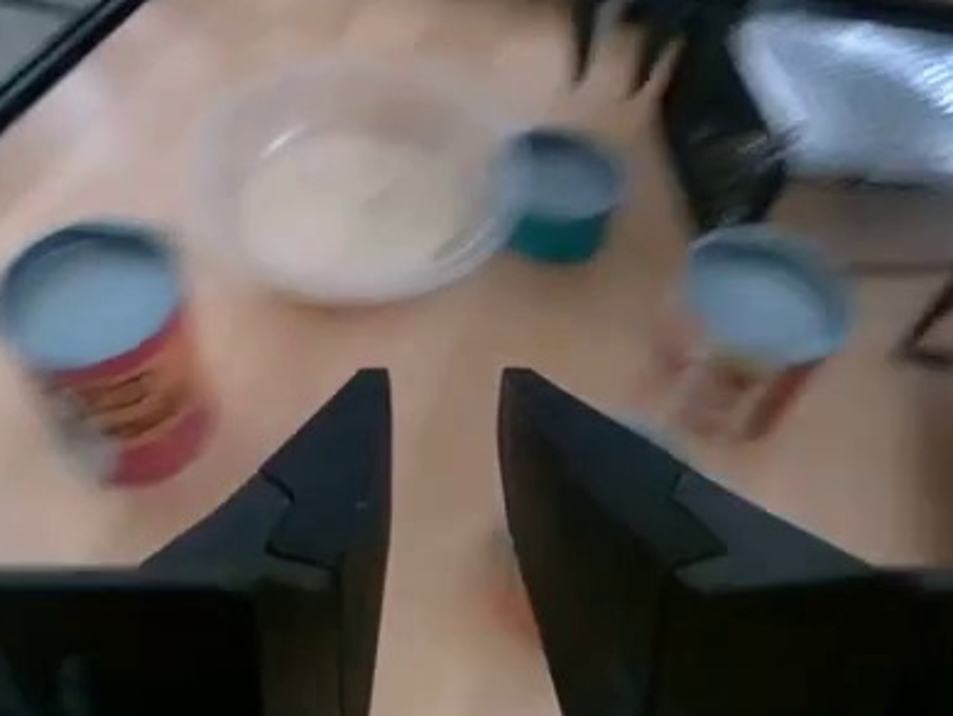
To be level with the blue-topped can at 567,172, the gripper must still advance 11.1 in.
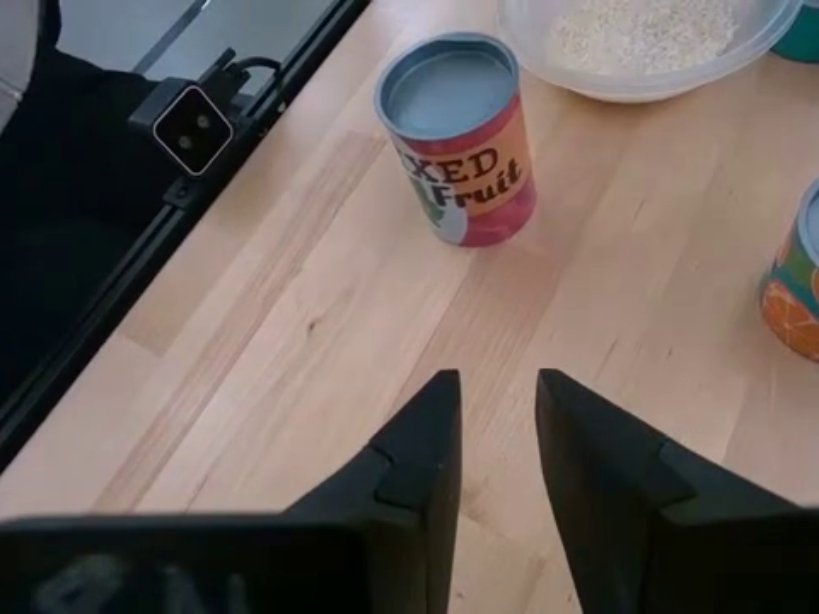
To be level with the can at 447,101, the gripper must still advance 6.4 in.
